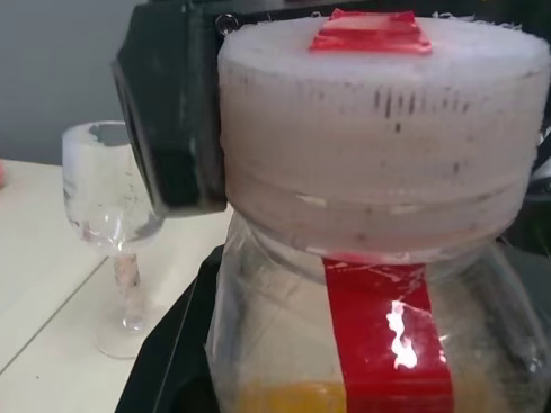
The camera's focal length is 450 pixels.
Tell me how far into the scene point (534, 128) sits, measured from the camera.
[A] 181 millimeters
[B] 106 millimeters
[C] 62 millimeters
C

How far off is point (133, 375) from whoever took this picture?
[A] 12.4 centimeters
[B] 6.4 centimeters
B

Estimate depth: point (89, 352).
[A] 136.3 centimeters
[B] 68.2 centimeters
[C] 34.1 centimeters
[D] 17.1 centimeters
C

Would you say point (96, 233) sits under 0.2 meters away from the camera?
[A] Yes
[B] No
B

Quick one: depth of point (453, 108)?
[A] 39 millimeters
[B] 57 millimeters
B

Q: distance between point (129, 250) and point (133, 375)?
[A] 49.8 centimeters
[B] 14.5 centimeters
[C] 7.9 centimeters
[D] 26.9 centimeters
D

